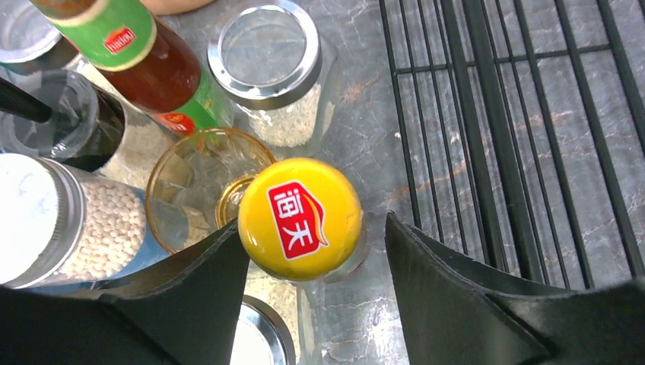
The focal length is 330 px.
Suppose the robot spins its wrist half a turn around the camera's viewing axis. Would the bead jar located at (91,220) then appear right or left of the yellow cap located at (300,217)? right
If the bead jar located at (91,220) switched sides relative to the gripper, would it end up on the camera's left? no
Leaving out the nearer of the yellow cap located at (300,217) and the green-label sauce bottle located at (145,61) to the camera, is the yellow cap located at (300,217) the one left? no
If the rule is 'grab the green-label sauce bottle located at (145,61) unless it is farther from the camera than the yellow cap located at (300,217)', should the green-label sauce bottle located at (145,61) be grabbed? no
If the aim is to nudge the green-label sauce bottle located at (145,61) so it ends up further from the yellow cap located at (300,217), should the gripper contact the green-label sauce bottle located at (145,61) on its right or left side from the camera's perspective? right
